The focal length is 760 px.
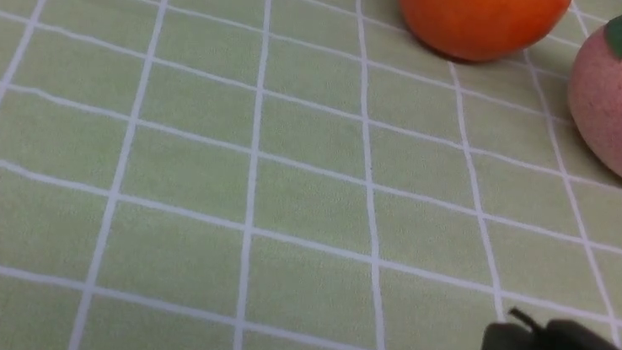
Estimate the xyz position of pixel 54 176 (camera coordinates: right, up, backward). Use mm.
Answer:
(-81, 0, -234)

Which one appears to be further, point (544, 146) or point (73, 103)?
point (544, 146)

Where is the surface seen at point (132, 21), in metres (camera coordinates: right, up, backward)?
(-0.072, 0.062, -0.303)

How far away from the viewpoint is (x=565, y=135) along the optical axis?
1.193 ft

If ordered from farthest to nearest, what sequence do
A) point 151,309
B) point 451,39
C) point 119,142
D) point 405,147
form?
point 451,39 → point 405,147 → point 119,142 → point 151,309

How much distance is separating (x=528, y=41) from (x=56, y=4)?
210 mm

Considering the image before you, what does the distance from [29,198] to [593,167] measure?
247 mm

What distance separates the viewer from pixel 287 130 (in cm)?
29.3

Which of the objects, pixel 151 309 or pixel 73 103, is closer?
pixel 151 309

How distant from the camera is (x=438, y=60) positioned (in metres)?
0.37

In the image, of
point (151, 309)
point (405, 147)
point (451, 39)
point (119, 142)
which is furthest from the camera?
point (451, 39)

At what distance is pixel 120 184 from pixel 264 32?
0.387 feet

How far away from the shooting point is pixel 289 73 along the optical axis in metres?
0.32

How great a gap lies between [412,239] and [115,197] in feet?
0.35

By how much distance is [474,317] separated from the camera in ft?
0.86

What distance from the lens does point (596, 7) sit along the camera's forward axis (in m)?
0.48

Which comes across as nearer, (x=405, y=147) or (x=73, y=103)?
(x=73, y=103)

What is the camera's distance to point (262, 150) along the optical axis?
279 millimetres

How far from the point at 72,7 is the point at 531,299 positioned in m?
0.20

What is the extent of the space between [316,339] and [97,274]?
6.8 centimetres

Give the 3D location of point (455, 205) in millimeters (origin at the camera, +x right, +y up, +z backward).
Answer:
(55, -12, -300)

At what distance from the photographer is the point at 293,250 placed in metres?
0.25

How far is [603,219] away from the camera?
12.97 inches
